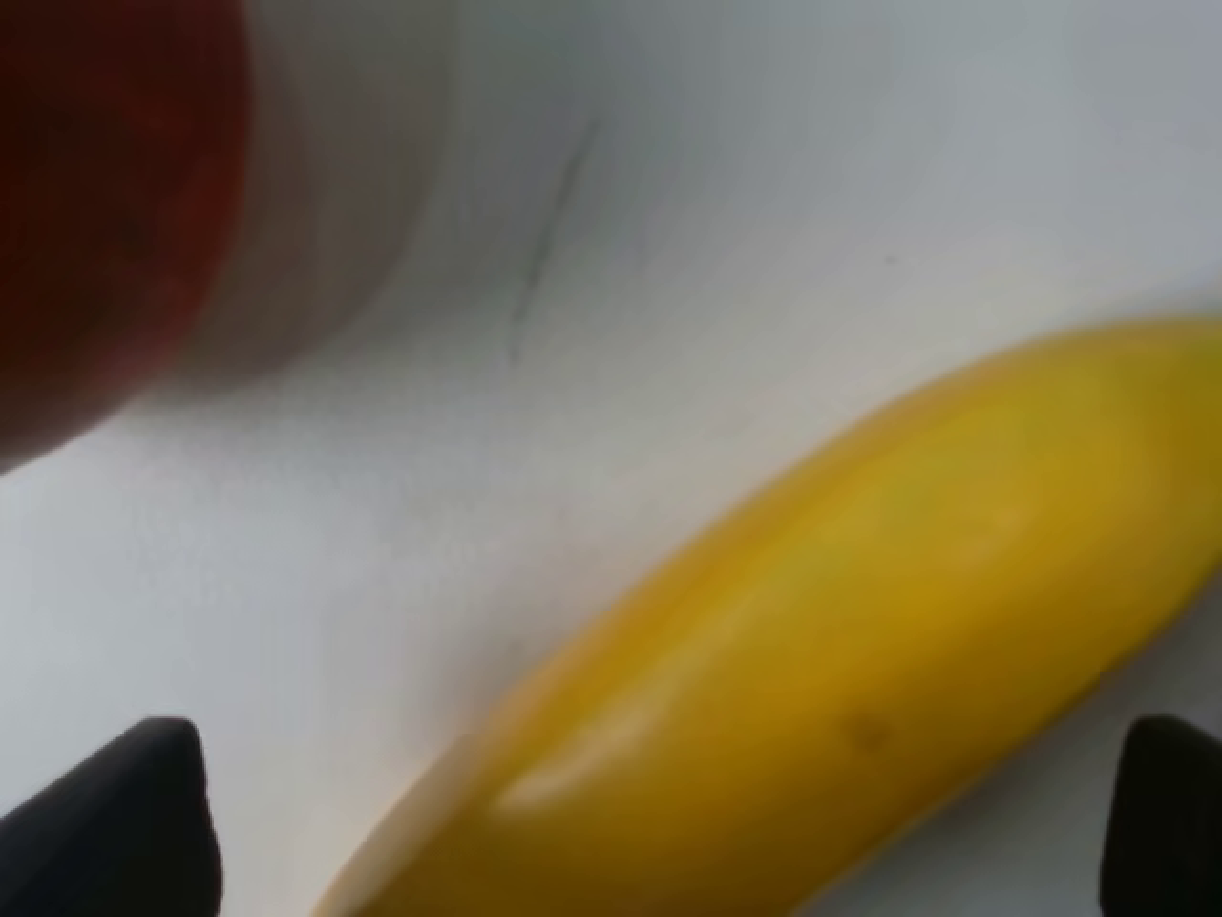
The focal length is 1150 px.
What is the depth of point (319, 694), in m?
0.155
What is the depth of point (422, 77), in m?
0.139
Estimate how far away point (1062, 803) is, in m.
0.143
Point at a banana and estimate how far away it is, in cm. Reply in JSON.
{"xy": [816, 677], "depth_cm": 10.6}
